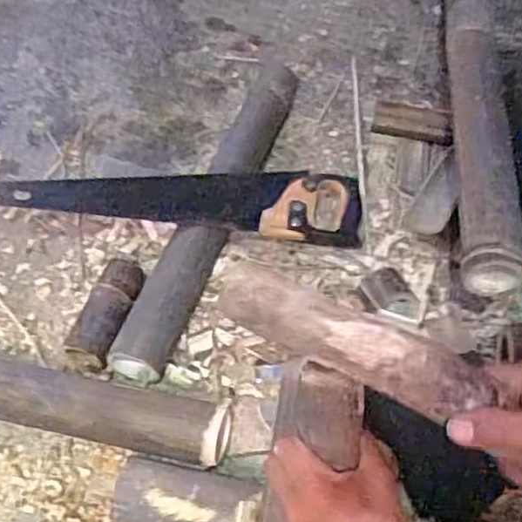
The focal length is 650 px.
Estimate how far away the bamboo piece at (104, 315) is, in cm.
80.0
